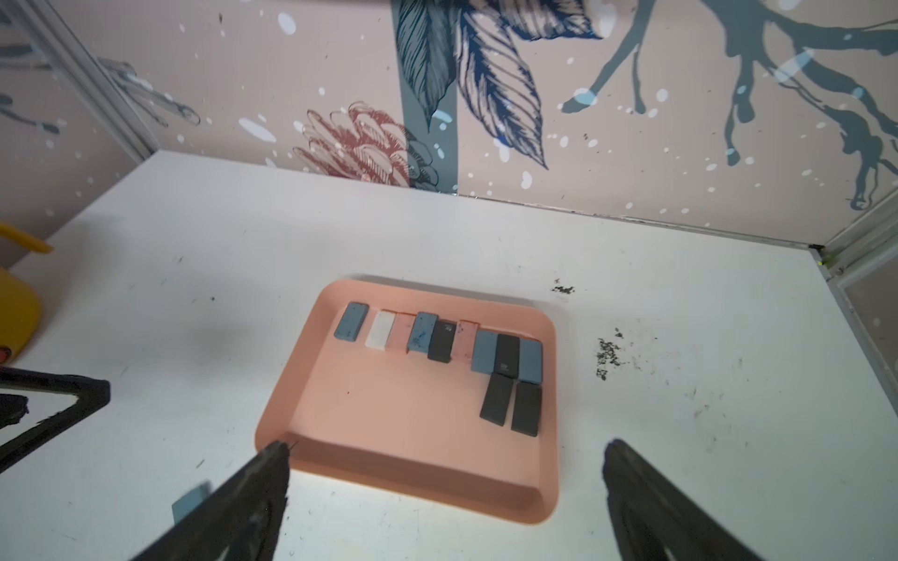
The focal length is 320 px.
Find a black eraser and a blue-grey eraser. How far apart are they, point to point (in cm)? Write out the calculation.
Black eraser: at (444, 328), depth ~ 37.1 cm
Blue-grey eraser: at (357, 310), depth ~ 38.9 cm
Difference across the image ~ 10.9 cm
Depth difference = 38.9 - 37.1 = 1.8 cm
Total distance = sqrt(difference across the image**2 + depth difference**2) = sqrt(10.9**2 + 1.8**2) = 11.0 cm
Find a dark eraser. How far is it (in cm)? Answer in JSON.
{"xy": [497, 398], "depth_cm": 32.5}
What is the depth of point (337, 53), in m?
0.440
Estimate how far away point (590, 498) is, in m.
0.286
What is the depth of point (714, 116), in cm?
38.6
